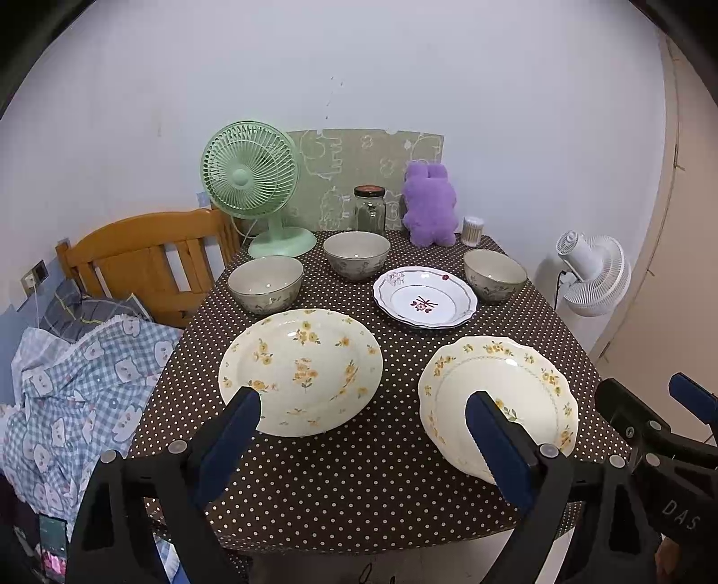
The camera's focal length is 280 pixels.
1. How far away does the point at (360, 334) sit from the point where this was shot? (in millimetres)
363
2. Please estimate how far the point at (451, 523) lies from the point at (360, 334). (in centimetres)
25.6
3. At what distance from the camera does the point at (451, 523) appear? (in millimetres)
198
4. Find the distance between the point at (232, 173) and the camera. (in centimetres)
43.0
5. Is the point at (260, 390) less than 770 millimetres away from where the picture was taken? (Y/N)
Y
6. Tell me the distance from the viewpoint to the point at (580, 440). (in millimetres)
246
